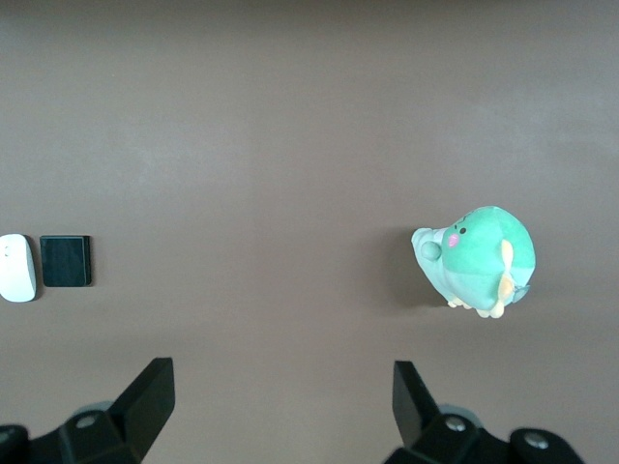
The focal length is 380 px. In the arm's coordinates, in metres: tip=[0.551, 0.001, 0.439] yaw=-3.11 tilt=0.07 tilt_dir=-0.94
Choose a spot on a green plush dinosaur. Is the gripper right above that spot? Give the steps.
Green plush dinosaur: at (478, 260)
Spot straight below the gripper: (313, 254)
Gap right in the picture ~ 0.194 m
Gap up in the picture ~ 0.011 m
Picture right, in the arm's axes = (cos(yaw), sin(yaw)) = (cos(-3.11), sin(-3.11)) = (-1.000, -0.032)
Picture up, in the arm's axes = (-sin(yaw), cos(yaw)) = (0.032, -1.000)
Move = gap right * picture right + gap up * picture up = 0.194 * (-1.000, -0.032) + 0.011 * (0.032, -1.000) = (-0.194, -0.017) m
Goal = tip + move = (0.551, 0.001) + (-0.194, -0.017) = (0.357, -0.016) m
Length of the move = sqrt((-0.194)**2 + (-0.017)**2) = 0.195 m
Lined up (within 0.02 m)? 0.195 >= 0.02, so no
